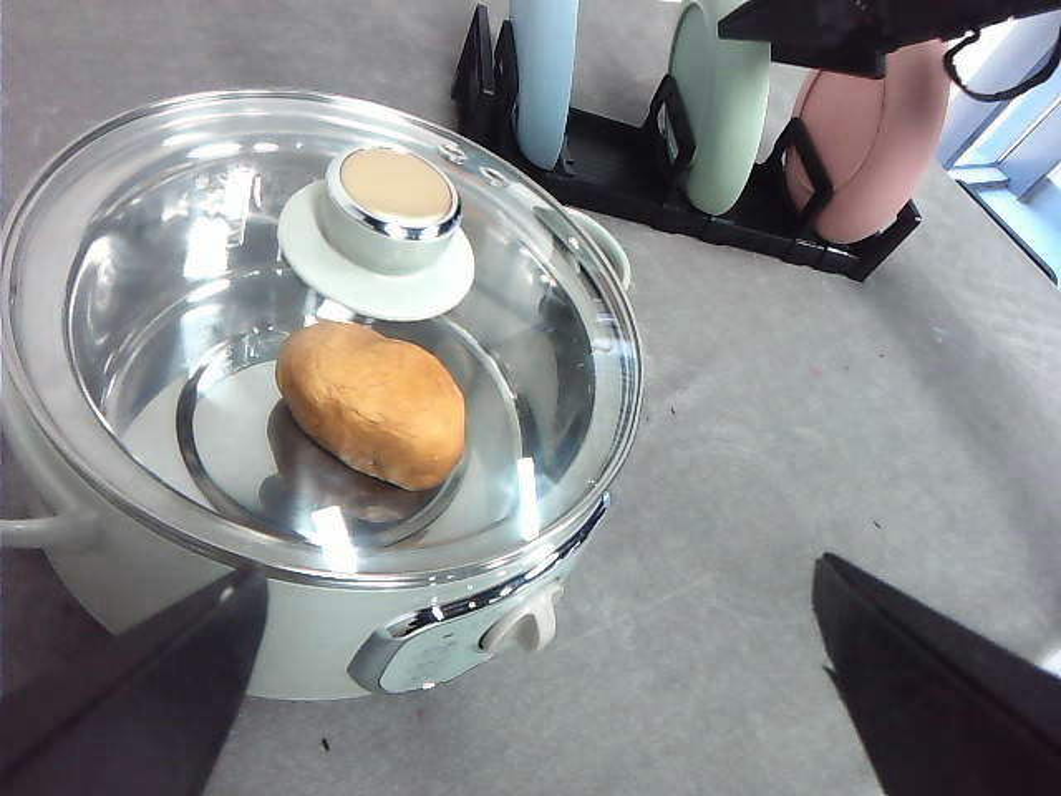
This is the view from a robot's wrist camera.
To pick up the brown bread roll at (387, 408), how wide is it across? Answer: A gripper closing on the brown bread roll at (387, 408) needs an opening of about 5.8 centimetres.
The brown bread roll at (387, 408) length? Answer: Measured along its longest side, the brown bread roll at (387, 408) is about 8.7 centimetres.
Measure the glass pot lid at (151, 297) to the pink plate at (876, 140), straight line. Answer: Between the glass pot lid at (151, 297) and the pink plate at (876, 140), the distance is 53.2 centimetres.
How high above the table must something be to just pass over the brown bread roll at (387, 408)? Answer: The top of the brown bread roll at (387, 408) is 10.7 centimetres above the table.
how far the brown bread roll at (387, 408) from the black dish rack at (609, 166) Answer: The Euclidean distance from the brown bread roll at (387, 408) to the black dish rack at (609, 166) measures 43.5 centimetres.
